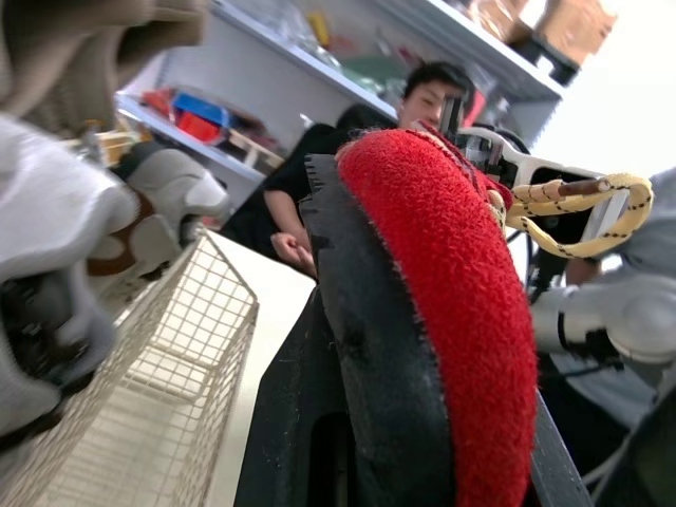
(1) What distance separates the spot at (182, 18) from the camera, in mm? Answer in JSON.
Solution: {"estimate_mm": 191}
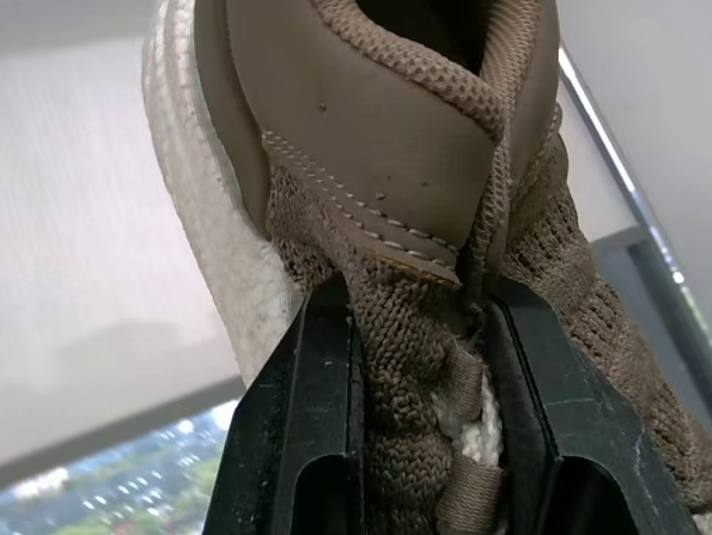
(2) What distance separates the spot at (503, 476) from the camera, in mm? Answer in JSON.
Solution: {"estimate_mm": 71}
